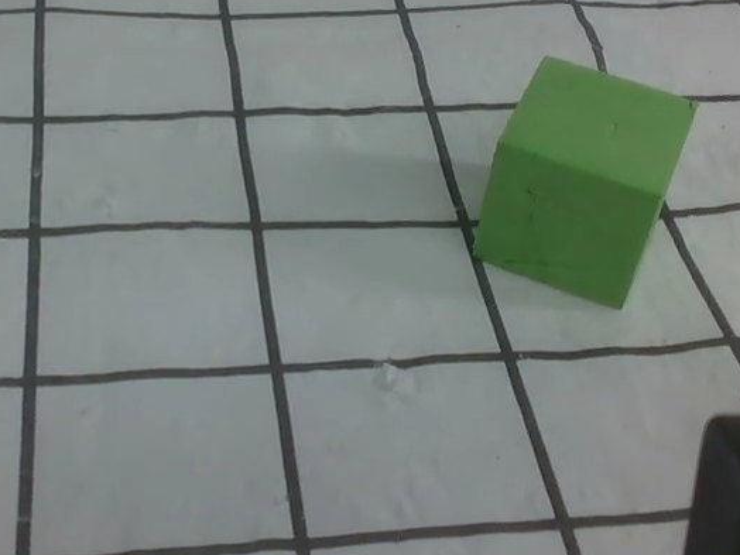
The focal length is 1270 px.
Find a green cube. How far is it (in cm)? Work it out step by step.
Pixel: (582, 182)
Endpoints: (543, 284), (614, 75)
Apparent size = √((614 − 543)² + (284 − 75)²) = 221 px
Real size ≈ 4.8 cm
Distance = focal length × real size / apparent size = 1270 × 4.8 / 221 = 27.6 cm
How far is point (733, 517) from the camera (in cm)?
10.3
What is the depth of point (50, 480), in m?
0.238
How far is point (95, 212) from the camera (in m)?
0.289
